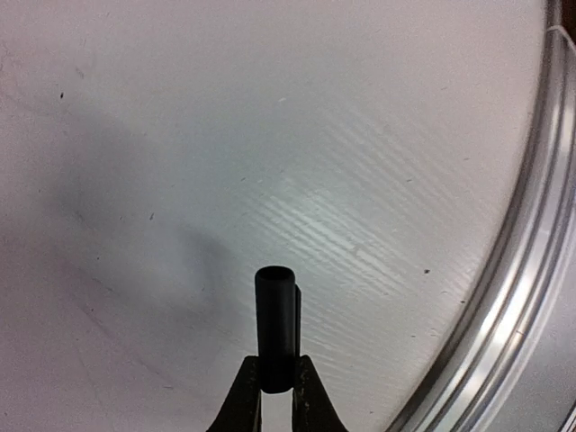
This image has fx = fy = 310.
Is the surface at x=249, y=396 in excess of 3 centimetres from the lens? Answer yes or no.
yes
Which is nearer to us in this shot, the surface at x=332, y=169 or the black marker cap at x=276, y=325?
the black marker cap at x=276, y=325
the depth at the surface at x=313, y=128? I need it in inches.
about 5.7 inches
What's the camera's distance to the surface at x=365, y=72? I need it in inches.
about 6.0 inches
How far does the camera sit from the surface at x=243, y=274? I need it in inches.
about 5.5 inches
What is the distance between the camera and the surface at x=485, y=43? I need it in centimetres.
about 18.0 centimetres
